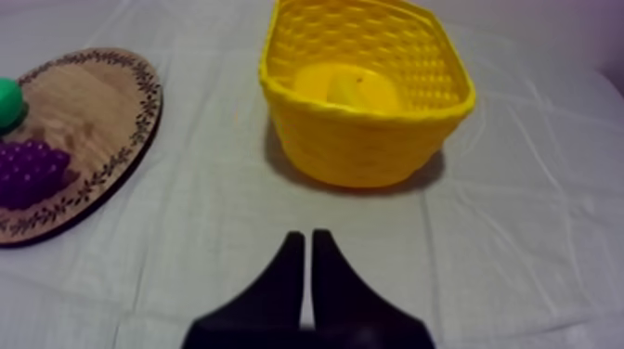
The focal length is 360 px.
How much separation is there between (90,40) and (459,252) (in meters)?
0.578

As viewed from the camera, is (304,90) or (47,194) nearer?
(47,194)

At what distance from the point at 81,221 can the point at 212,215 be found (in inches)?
4.95

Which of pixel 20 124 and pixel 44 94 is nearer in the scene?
pixel 20 124

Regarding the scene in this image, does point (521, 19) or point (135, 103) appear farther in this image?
point (521, 19)

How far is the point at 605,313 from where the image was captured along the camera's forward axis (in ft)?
0.868

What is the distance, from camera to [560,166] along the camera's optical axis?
38.8cm

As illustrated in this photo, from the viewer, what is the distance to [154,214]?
0.286m

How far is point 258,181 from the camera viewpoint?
0.322 metres

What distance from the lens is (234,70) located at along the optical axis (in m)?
0.421

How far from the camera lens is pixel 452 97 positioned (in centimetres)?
31.4

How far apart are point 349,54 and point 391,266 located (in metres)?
0.272

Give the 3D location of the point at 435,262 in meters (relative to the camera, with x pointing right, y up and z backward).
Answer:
(0.096, -0.073, -0.290)

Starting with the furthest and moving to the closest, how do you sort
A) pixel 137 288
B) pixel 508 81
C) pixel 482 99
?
pixel 508 81 → pixel 482 99 → pixel 137 288

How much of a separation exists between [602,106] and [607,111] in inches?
0.61

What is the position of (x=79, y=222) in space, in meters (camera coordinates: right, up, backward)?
(-0.218, -0.042, -0.269)

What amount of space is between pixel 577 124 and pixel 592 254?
238 mm

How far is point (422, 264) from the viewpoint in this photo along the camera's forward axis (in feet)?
0.943

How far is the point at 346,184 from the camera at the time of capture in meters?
0.316

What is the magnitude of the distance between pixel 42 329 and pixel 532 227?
0.459 m

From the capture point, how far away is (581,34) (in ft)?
1.843

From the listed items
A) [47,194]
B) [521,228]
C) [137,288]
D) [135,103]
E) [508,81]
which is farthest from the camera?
[508,81]

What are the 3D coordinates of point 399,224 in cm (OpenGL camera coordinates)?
(6.8, -4.2, -31.1)
